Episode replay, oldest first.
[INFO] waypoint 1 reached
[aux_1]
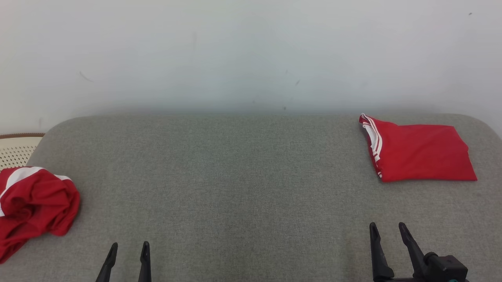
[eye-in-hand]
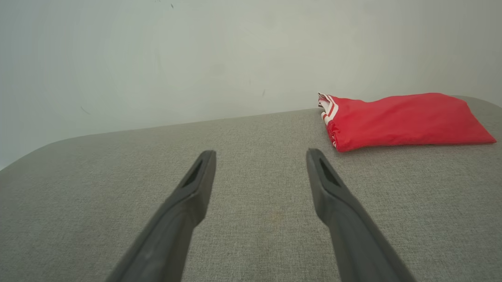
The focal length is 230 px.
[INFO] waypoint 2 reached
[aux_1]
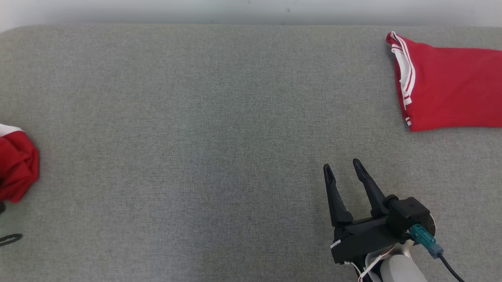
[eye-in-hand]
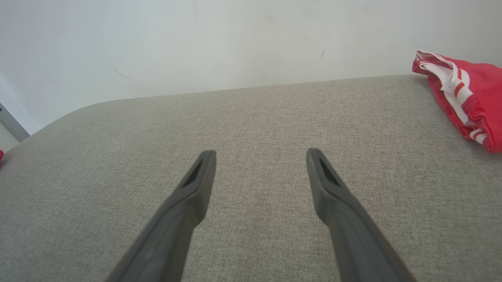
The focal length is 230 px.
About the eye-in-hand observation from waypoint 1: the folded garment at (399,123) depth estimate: 28.1 centimeters
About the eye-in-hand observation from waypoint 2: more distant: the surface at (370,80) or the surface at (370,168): the surface at (370,80)
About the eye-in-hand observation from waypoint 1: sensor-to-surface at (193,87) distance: 61.5 centimeters
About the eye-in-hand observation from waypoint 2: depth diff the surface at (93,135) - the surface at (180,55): -20.4 centimeters
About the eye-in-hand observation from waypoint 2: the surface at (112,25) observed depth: 55.7 centimeters
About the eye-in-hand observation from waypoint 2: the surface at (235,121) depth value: 27.1 centimeters
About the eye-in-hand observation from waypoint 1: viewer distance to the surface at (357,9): 46.4 centimeters
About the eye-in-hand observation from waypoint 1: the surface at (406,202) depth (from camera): 20.7 centimeters
